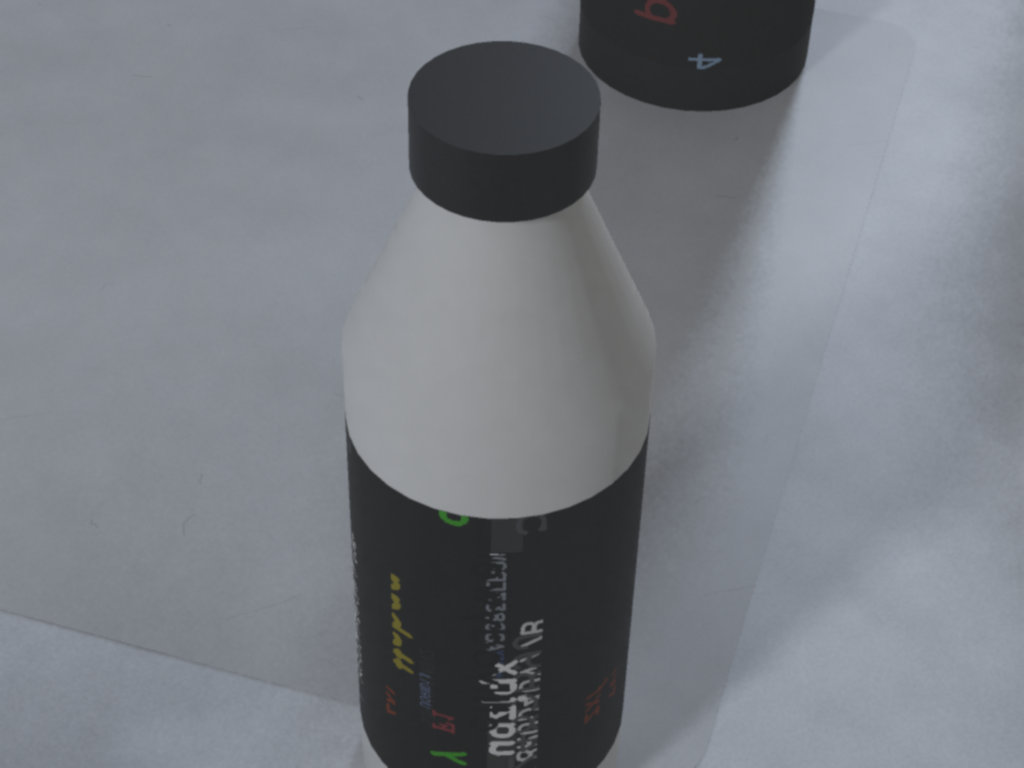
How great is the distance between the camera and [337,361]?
51.6cm

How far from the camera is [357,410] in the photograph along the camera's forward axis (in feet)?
1.136

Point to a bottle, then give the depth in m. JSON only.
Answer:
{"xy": [497, 431], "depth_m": 0.331}

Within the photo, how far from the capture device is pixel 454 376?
12.95 inches

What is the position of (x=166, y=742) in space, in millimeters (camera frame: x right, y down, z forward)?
(-73, 76, 431)

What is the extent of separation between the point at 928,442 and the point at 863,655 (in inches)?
2.79

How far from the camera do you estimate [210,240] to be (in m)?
0.549

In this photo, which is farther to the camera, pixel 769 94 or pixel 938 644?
pixel 769 94

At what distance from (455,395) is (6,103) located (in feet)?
1.008

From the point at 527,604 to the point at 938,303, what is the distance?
0.710ft

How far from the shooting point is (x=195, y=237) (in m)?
0.550

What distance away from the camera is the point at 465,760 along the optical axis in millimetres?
391

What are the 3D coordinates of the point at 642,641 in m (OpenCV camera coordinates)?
(0.029, 0.057, 0.452)

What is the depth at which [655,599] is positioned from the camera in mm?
461

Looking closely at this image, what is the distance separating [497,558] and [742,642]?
119 mm

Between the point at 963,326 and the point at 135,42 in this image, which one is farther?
the point at 135,42

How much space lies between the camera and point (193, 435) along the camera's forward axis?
49.6cm
